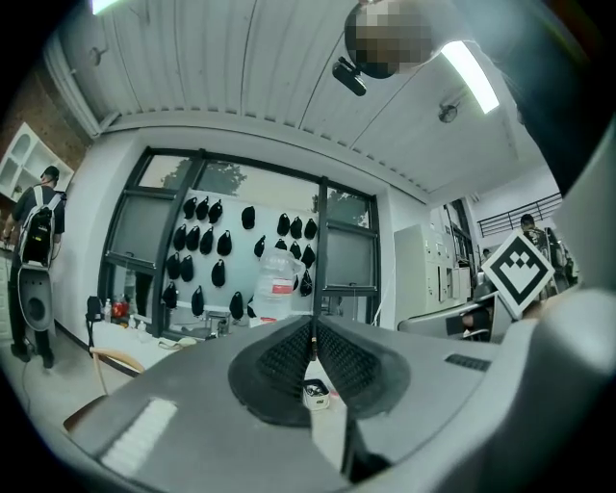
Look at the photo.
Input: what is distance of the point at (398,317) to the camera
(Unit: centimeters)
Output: Around 148.7 cm.
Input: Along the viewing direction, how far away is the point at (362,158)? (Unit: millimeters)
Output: 1831 mm or so.
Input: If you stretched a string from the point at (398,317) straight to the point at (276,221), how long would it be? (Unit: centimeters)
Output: About 185.4 cm, straight-line.
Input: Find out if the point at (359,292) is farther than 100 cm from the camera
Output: yes
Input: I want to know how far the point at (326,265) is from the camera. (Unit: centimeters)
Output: I'd estimate 170.2 cm.
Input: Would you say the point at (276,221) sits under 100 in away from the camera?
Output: yes
